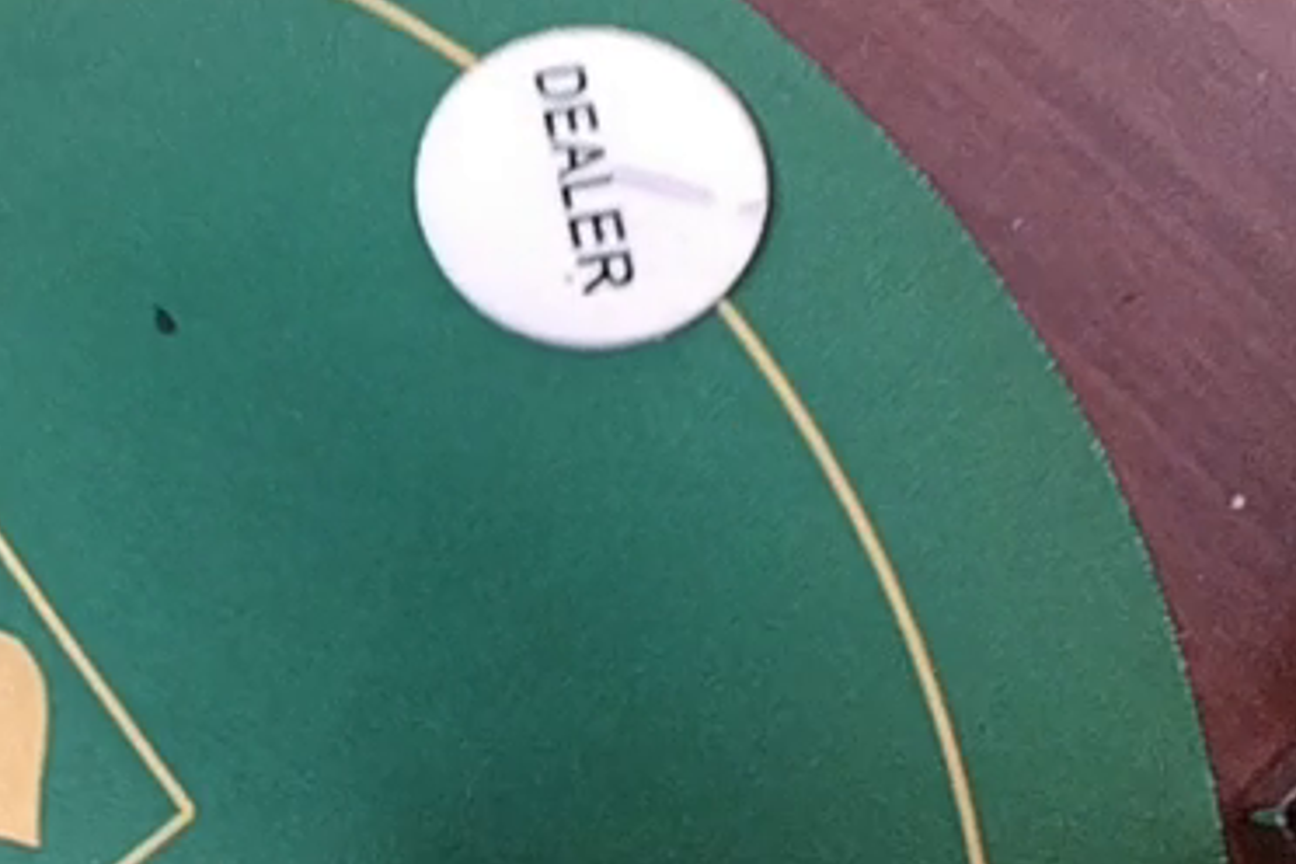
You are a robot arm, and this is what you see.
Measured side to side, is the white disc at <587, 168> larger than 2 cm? Yes
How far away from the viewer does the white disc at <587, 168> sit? 15.4 cm
